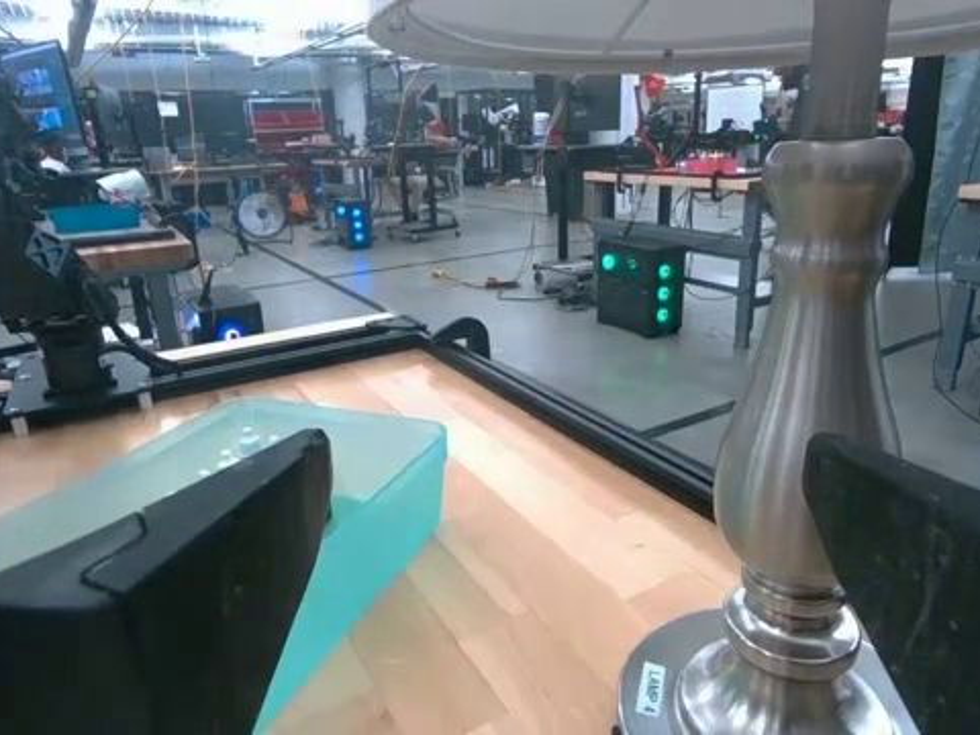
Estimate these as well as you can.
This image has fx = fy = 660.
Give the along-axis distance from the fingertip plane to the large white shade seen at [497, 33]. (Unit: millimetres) Looks like 170 millimetres.
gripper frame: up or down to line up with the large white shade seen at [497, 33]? It's up.
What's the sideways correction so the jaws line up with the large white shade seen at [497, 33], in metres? About 0.014 metres left, I think.
